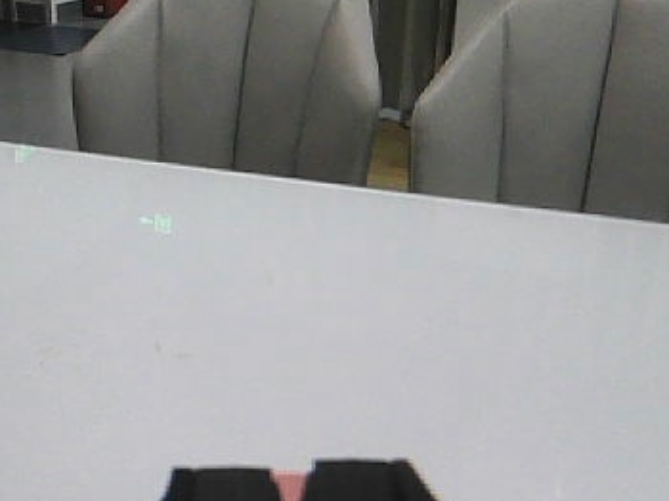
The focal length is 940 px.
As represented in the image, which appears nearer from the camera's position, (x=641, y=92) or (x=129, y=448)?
(x=129, y=448)

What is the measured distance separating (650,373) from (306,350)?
8.90 inches

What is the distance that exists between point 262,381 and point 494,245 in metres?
0.31

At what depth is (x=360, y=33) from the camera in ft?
4.42

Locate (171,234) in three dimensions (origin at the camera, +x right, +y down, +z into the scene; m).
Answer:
(-0.144, -0.014, 0.823)

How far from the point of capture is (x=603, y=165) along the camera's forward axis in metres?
1.31

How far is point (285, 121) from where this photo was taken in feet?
4.63

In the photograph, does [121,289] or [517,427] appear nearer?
[517,427]

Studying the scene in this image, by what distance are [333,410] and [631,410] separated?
0.600 ft

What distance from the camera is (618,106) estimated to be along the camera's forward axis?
1293 mm

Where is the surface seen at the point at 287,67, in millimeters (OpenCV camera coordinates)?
(-70, -271, 1404)

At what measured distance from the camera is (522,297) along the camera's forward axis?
737 mm

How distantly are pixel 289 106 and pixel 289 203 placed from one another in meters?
0.53

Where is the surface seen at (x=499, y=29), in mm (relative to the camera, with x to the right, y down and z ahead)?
(220, -296, 1297)

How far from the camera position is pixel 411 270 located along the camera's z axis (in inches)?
30.45

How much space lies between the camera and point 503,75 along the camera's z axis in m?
1.30

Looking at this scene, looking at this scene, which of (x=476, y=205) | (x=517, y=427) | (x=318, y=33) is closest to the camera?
(x=517, y=427)

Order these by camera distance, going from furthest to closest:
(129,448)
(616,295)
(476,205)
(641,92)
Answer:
(641,92) > (476,205) > (616,295) > (129,448)

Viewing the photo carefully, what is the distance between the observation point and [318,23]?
1.38m

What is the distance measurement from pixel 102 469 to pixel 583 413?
11.42 inches

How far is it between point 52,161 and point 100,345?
16.84 inches

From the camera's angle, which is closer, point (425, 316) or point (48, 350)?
point (48, 350)

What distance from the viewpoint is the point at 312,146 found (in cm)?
137.6
